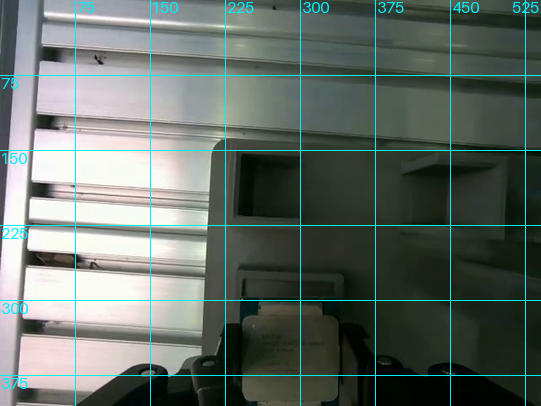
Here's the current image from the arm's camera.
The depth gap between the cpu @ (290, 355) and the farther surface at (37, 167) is 1.9 in.
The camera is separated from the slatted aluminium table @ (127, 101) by 7.6 in.
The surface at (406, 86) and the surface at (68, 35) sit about 7.9 in from each other.
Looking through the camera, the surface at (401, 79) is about 7.8 in away.
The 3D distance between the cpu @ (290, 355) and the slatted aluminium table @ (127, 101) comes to 6.4 in.
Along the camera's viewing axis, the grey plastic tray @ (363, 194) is 7.4 in out.
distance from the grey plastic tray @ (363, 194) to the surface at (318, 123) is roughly 1.9 in
